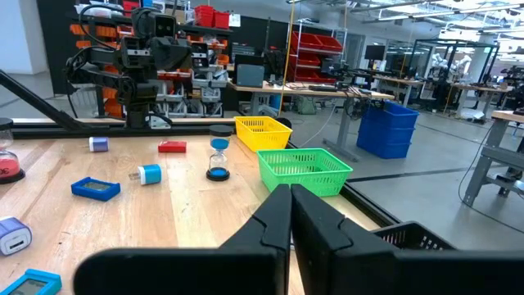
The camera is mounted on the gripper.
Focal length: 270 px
A vertical line starts at the photo's centre and slides sideways. To cross the blue case near (104, 195) before reaching a side edge, which way should it slide, left or right?
left
Which direction, right or left, would a camera pan that heads toward the blue case near (104, 195)?
left
